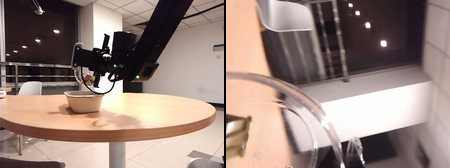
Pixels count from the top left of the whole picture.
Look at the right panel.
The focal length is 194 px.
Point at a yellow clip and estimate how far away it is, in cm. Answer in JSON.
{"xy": [234, 136], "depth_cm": 13.4}
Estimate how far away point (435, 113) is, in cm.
302.5
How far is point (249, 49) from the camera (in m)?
0.446
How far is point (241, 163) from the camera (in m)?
0.135
